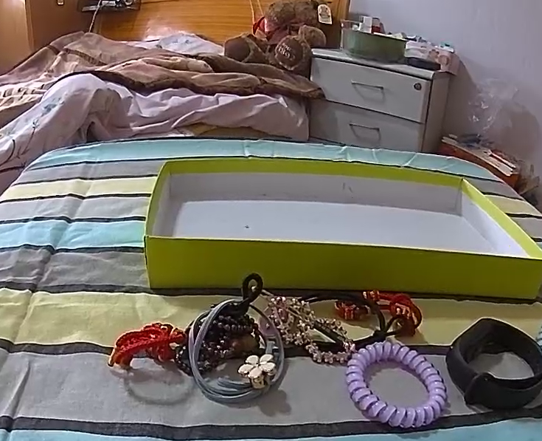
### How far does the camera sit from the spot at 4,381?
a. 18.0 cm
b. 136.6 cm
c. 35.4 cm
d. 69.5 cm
a

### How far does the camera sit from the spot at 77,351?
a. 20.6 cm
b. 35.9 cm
a

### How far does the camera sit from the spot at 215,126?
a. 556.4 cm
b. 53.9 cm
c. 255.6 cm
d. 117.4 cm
d

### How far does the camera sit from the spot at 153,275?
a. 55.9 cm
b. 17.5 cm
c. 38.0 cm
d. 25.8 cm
d

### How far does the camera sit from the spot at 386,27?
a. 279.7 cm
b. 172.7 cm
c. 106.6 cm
b

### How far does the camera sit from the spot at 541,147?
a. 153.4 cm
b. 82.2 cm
a

